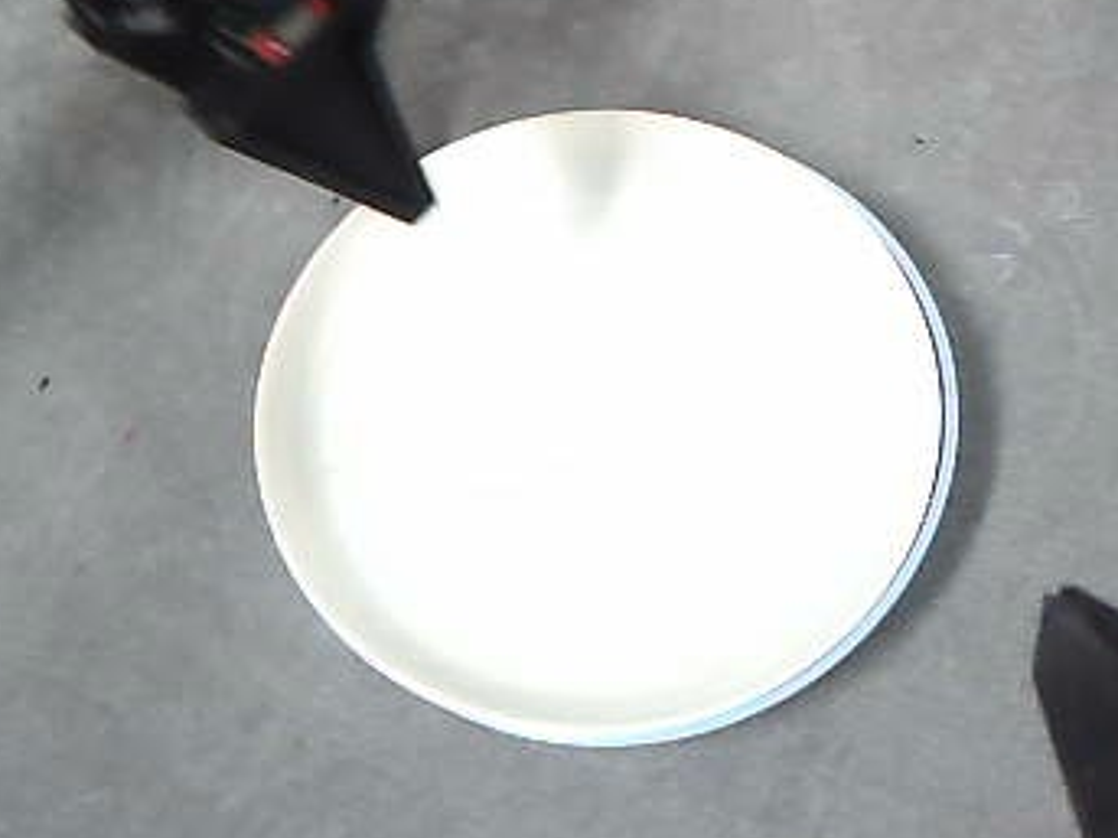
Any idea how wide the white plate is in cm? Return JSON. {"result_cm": 21.5}
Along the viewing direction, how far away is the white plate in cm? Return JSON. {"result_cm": 46.0}
